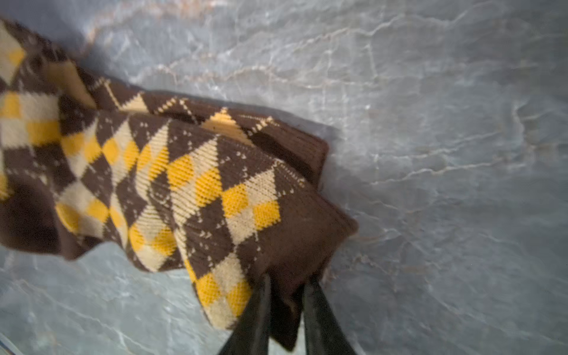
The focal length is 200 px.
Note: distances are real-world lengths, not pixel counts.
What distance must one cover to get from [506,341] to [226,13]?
0.580ft

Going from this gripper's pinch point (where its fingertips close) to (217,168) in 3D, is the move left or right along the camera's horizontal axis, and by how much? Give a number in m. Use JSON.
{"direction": "left", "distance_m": 0.030}

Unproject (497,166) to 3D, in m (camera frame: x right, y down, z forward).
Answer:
(0.078, -0.002, 0.073)

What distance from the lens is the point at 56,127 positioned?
0.118m

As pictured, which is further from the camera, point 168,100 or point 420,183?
point 168,100

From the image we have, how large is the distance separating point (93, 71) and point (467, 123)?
0.658 feet

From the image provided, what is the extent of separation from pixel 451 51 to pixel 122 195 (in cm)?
16.1

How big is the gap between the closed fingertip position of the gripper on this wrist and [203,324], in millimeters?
65

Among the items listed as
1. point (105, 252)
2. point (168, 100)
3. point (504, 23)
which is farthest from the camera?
point (105, 252)

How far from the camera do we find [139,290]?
0.431 ft

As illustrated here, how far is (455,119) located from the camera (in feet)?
0.247

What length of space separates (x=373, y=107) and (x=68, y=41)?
0.192 metres

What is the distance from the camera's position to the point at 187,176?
0.089m

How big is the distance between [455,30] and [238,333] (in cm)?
12.2

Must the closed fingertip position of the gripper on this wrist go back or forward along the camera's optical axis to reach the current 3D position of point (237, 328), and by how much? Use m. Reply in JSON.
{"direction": "back", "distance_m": 0.033}

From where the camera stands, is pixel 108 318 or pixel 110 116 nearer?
pixel 110 116

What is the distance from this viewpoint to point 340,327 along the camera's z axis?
2.48 inches

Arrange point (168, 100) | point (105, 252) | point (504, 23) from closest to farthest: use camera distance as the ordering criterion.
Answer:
point (504, 23)
point (168, 100)
point (105, 252)

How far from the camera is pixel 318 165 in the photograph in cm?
8.9

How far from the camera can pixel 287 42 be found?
0.090 meters

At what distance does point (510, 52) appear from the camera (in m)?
0.069

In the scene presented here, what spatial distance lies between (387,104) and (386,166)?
23 millimetres

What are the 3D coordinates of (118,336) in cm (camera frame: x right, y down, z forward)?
(-11.9, 10.9, 14.2)

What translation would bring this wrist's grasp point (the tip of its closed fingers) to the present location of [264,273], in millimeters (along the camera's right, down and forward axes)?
(-10, -9, -8)

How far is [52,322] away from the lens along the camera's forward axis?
16.4cm

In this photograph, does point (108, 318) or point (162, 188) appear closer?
point (162, 188)

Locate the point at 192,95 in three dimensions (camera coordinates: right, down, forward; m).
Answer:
(-0.050, -0.038, 0.107)
